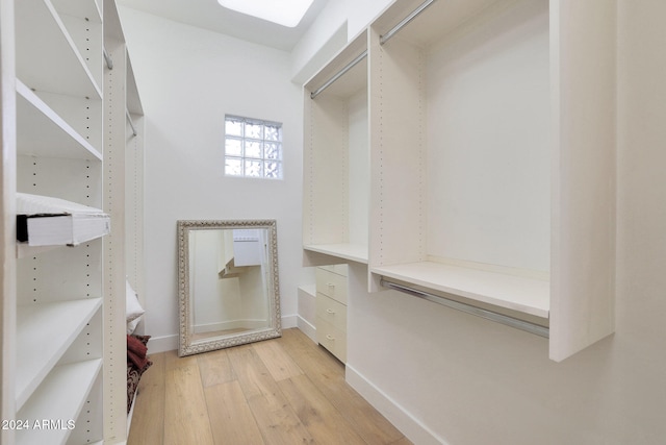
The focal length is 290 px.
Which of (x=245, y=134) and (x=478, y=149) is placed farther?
(x=245, y=134)

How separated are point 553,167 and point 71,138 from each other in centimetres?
130

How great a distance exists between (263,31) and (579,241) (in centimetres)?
301

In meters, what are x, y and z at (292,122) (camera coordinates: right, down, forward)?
(-0.43, -1.06, 3.13)

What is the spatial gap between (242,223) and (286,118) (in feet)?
3.93

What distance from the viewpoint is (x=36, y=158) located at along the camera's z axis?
3.45 ft

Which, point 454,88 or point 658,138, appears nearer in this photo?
point 658,138

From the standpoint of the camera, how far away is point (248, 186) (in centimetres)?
291

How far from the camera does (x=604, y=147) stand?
0.82m

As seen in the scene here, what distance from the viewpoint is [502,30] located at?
1132 mm

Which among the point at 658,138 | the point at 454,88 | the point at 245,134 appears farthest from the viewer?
the point at 245,134

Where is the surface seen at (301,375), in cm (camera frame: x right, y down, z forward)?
(-23, 113, 217)

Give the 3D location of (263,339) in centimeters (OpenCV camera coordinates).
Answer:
(-65, 110, 278)

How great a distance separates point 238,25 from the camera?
2672 millimetres

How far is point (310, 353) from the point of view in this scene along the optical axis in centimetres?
253

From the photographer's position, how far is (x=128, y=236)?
243 cm

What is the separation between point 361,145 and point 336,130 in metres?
0.22

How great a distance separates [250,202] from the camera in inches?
115

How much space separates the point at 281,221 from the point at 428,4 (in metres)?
2.30

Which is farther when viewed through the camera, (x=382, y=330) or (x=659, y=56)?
(x=382, y=330)

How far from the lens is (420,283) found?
3.50 ft

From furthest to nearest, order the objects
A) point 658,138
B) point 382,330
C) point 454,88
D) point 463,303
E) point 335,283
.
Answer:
point 335,283 → point 382,330 → point 454,88 → point 463,303 → point 658,138

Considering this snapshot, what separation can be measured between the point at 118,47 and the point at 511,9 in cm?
174
